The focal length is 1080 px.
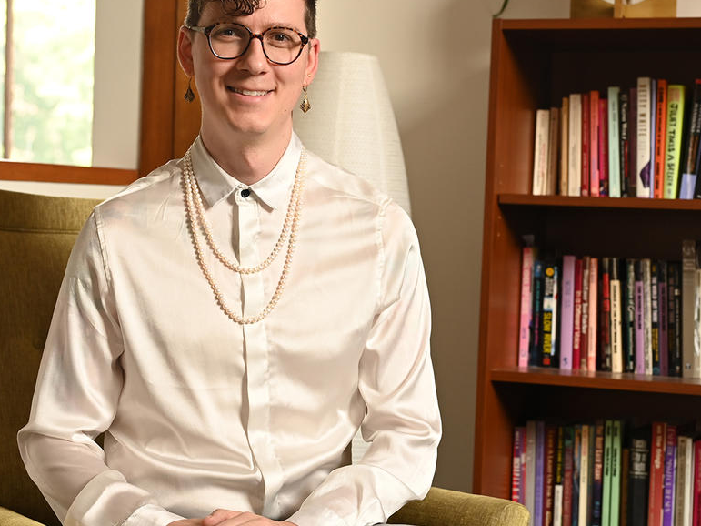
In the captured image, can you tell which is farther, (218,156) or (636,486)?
(636,486)

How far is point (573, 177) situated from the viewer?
2275 mm

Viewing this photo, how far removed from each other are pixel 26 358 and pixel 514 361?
1.05 meters

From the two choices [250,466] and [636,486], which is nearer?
[250,466]

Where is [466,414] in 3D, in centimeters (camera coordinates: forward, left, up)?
(263, -28, -37)

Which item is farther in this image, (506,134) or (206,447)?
(506,134)

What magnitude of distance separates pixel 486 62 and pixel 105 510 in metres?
1.60

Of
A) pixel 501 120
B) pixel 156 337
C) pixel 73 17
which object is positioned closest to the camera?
pixel 156 337

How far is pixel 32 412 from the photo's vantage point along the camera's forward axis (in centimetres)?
138

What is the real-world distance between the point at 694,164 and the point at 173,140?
1.13m

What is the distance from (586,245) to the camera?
8.15 feet

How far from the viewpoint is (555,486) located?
2.31 meters

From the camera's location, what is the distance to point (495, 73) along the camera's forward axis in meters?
2.14

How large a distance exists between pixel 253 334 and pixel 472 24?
4.55ft

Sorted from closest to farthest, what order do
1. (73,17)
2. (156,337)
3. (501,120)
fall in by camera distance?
(156,337)
(501,120)
(73,17)

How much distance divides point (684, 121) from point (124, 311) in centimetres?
134

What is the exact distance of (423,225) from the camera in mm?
2649

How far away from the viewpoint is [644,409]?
246 cm

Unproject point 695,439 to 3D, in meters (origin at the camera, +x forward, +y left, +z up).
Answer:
(2.23, -0.72, -0.37)

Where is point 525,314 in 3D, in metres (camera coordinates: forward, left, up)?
(2.31, -0.37, -0.11)

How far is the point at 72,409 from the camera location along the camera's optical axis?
1.39 meters

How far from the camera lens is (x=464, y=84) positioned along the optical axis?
102 inches

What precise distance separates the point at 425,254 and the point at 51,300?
1.12 m
